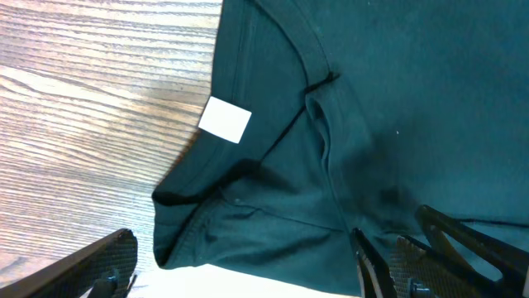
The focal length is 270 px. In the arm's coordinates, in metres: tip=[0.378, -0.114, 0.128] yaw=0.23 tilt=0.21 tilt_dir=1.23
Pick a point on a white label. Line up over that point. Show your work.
White label: pixel (225, 118)
Spot straight below the gripper: (246, 144)
Error right in the picture ≈ -0.016 m
Error up in the picture ≈ 0.022 m
Picture right, in the arm's axes = (cos(yaw), sin(yaw)) = (cos(0.23), sin(0.23)) = (0.974, 0.228)
Picture up, in the arm's axes = (-sin(yaw), cos(yaw)) = (-0.228, 0.974)
Move = error right × picture right + error up × picture up = -0.016 × (0.974, 0.228) + 0.022 × (-0.228, 0.974) = (-0.021, 0.018) m
Goal = tip + move = (0.378, -0.114) + (-0.021, 0.018) = (0.357, -0.096) m
Distance to move = √((-0.021)² + 0.018²) = 0.028 m
Lined up before moving (within 0.02 m)? 0.028 ≥ 0.02, so no
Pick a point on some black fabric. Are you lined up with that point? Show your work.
Black fabric: pixel (393, 136)
Spot straight below the gripper: (246, 144)
Error right in the picture ≈ 0.130 m
Error up in the picture ≈ 0.007 m
Picture right, in the arm's axes = (cos(yaw), sin(yaw)) = (cos(0.23), sin(0.23)) = (0.974, 0.228)
Picture up, in the arm's axes = (-sin(yaw), cos(yaw)) = (-0.228, 0.974)
Move = error right × picture right + error up × picture up = 0.130 × (0.974, 0.228) + 0.007 × (-0.228, 0.974) = (0.125, 0.036) m
Goal = tip + move = (0.378, -0.114) + (0.125, 0.036) = (0.503, -0.078) m
Distance to move = √(0.125² + 0.036²) = 0.130 m
Lined up (within 0.02 m)? 0.130 ≥ 0.02, so no
